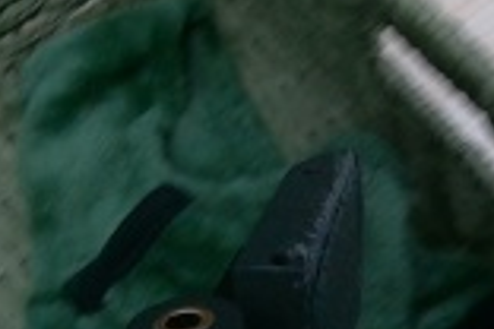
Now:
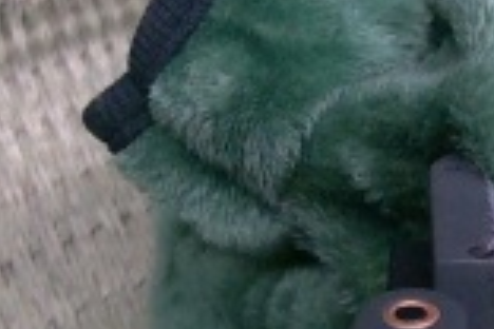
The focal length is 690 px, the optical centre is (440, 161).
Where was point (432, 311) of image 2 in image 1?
on the gripper
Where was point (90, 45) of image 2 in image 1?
out of view
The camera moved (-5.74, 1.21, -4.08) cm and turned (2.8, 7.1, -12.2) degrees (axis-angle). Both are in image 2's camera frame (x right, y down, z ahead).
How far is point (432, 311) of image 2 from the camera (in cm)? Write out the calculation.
Match in image 1: it moves with the camera, so can't triangulate
Depth ≈ 7.3 cm
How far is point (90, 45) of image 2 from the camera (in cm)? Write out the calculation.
Match in image 1: out of view, so can't triangulate
Depth ≈ 28.9 cm
